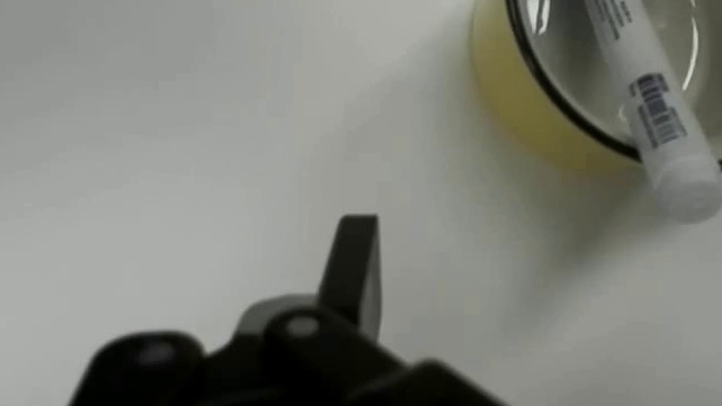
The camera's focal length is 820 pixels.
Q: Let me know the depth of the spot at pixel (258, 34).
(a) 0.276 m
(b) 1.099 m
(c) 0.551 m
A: a
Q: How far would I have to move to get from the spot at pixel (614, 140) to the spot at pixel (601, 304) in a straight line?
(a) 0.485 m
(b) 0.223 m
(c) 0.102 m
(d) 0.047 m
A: c
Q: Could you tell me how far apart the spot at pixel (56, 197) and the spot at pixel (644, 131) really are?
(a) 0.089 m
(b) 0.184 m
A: b
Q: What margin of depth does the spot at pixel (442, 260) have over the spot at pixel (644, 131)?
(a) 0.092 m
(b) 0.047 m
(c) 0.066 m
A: a
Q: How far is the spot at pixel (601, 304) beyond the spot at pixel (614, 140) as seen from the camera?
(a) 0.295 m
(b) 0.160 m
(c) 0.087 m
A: c
